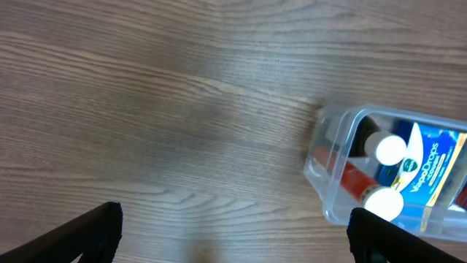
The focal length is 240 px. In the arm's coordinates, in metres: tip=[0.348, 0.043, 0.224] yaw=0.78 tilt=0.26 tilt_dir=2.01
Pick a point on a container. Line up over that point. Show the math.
Container: pixel (449, 220)
Going straight down, the gripper lands at: (218, 122)
Offset right in the image ≈ 0.334 m
Offset up in the image ≈ -0.139 m
Image right, in the arm's axes = (cos(yaw), sin(yaw)) = (cos(0.78), sin(0.78)) = (0.711, 0.703)
Image up, in the arm's axes = (-sin(yaw), cos(yaw)) = (-0.703, 0.711)
Move = offset right × image right + offset up × image up = 0.334 × (0.711, 0.703) + (-0.139) × (-0.703, 0.711) = (0.335, 0.136) m
Target = tip + move = (0.348, 0.043) + (0.335, 0.136) = (0.683, 0.179) m
Length of the move = √(0.335² + 0.136²) = 0.362 m
Lined up before the move (within 0.02 m)? 0.362 ≥ 0.02, so no
